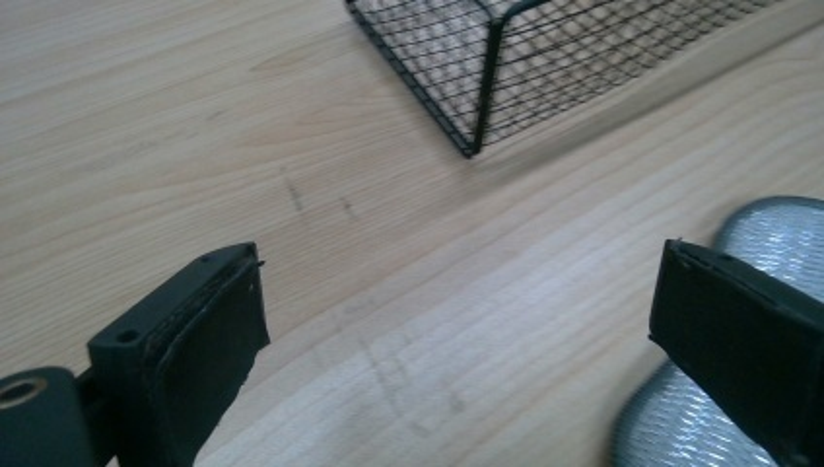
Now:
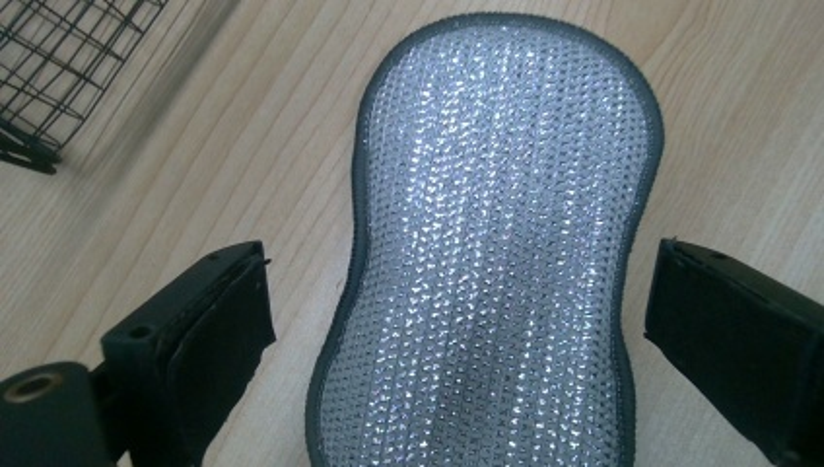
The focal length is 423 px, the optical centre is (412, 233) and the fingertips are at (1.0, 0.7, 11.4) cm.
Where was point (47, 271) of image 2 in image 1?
[420, 216]
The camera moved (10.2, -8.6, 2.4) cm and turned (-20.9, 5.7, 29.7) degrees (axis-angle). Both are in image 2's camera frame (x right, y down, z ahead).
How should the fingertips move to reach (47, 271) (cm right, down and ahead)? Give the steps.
Match in image 1: (420, 216)
Lens distortion: small
With the camera's turn undone = (420, 216) rotated by (20.9, -5.7, -29.7) degrees = (326, 68)
Parallax in x = 326 − 47 = 279 px
Pixels from centre = 326 − 412 = -86 px
Depth = (focal length × move right − pixels from centre × move ahead) / parallax = (423 × 10.2 − (-86) × 2.4) / 279 = (4314.6 − (-206.4)) / 279 = 4521 / 279 = 16.2 cm
Right of the camera = (x − centre x) × depth / focal length = (47 − 412) × 16.2 / 423 = -14.0 cm
Down from the camera = (y − centre y) × depth / focal length = (271 − 233) × 16.2 / 423 = 1.5 cm
From the fingertips = (right, down, depth) − fingertips = (-14.0, 1.5, 16.2) − (1.0, 0.7, 11.4) = (-15.0, 0.8, 4.8) cm
Between the fingers? no
